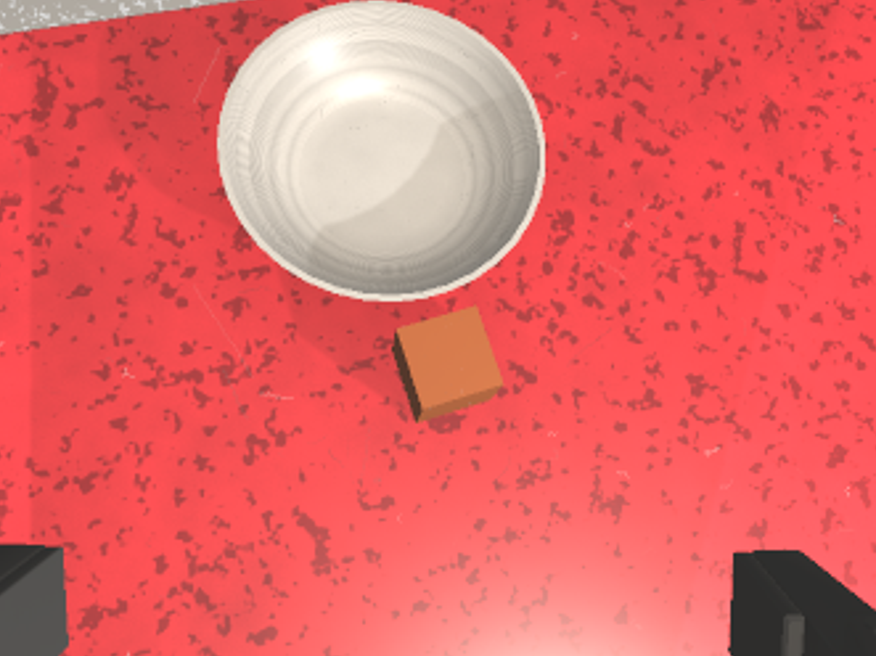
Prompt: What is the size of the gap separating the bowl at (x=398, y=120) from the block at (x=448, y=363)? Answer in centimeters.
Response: 1

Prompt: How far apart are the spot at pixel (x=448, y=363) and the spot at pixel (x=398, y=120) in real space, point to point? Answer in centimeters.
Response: 14

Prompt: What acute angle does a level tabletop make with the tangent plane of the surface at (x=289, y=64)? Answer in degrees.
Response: 52

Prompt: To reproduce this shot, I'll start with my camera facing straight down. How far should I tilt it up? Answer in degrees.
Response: 16

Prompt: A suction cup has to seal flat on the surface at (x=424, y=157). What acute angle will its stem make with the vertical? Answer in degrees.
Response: 0

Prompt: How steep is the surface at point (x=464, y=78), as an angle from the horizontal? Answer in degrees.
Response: 47

